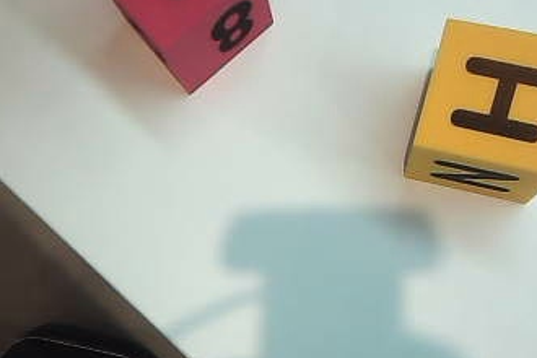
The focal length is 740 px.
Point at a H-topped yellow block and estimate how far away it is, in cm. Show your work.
Position in the image: (490, 130)
Edges: (475, 190), (515, 29)
Apparent size = √((515 - 475)² + (190 - 29)²) = 166 px
Real size ≈ 6.1 cm
Distance from the camera = focal length · real size / apparent size = 740 · 6.1 / 166 = 27.2 cm
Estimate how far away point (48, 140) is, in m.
0.338
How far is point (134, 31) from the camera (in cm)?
33.6
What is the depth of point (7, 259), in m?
1.161
